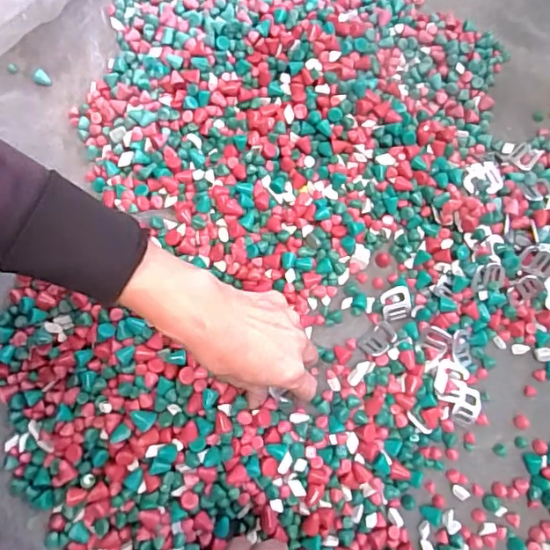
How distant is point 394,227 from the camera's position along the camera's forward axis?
484 millimetres

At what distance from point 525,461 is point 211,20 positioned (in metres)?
0.495

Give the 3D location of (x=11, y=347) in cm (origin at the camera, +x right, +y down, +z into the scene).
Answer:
(-22.3, 6.0, 45.1)

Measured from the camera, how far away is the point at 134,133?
48.4cm

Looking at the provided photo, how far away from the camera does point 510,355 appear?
46.3 cm

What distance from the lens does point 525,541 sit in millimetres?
425

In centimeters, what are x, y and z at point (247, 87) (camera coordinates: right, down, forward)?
(-2.7, -18.5, 49.8)

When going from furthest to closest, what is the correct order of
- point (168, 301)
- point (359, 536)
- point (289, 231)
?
point (289, 231)
point (359, 536)
point (168, 301)

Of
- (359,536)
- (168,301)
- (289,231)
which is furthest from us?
(289,231)

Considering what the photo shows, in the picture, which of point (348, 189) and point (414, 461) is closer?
point (414, 461)

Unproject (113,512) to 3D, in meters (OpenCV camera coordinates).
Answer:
(-0.126, 0.185, 0.425)

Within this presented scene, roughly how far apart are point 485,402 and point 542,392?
5.4 cm

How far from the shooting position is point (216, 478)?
1.387 ft

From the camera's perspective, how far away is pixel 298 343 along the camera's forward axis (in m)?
0.376

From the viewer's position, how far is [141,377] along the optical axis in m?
0.434

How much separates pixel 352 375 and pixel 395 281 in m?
0.094

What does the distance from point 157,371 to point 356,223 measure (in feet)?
0.705

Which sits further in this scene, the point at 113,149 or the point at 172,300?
the point at 113,149

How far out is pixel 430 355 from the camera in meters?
0.449

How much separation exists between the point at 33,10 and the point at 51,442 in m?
0.388

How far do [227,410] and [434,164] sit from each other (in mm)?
295

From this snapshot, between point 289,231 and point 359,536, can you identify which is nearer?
point 359,536

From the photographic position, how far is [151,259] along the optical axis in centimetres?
33.4
